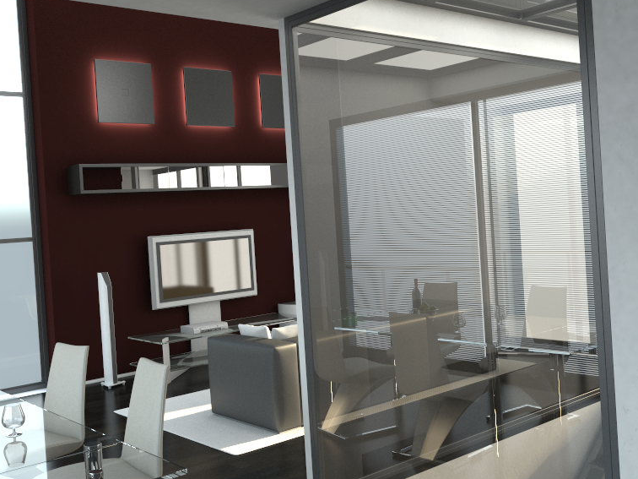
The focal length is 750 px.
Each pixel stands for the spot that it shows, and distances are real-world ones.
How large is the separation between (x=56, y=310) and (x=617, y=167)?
618 centimetres

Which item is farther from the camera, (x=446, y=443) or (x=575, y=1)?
(x=446, y=443)

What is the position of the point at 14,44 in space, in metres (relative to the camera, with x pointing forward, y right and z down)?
(7.52, -3.13, -2.01)

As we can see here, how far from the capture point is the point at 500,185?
3135 mm

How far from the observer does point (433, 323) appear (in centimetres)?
345

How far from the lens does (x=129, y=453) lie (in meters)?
2.89

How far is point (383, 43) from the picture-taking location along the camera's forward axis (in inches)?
140

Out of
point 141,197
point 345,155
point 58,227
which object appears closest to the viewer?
point 345,155

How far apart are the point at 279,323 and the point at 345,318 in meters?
5.61

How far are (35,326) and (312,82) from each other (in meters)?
5.00

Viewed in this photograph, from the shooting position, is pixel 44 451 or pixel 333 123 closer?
pixel 44 451

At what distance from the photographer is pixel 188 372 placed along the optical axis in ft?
26.4

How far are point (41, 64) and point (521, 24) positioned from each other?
230 inches

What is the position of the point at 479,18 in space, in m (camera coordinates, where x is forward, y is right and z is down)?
(3.15, 0.67, -0.92)

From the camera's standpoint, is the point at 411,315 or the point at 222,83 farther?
the point at 222,83

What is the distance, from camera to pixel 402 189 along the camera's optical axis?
3.53m

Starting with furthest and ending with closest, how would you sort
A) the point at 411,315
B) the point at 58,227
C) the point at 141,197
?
1. the point at 141,197
2. the point at 58,227
3. the point at 411,315

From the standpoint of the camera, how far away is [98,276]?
7.57m

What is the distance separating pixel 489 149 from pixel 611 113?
1.76ft

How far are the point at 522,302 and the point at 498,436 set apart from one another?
60 cm

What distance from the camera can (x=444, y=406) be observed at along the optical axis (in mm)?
3437

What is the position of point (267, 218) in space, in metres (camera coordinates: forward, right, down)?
(9.42, -0.65, -0.27)

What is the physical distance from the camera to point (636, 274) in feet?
8.97
